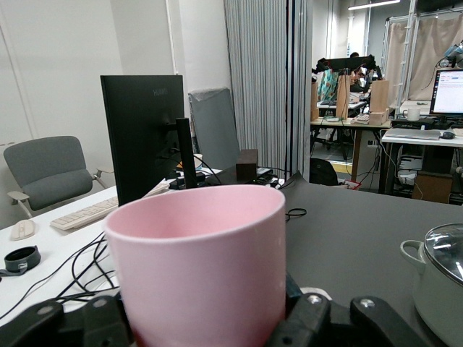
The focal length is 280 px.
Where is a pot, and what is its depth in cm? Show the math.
Location: (438, 285)
Edges: (431, 229), (431, 329)
Apparent span = 329 - 229 = 100 px
True span ≈ 17.1 cm
Distance from the camera = focal length · true span / apparent span = 280 · 17.1 / 100 = 47.9 cm
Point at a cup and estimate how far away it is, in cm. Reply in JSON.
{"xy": [198, 252], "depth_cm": 8.3}
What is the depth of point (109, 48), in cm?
229.9
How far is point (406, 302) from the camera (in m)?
0.550
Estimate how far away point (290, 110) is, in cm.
109.7
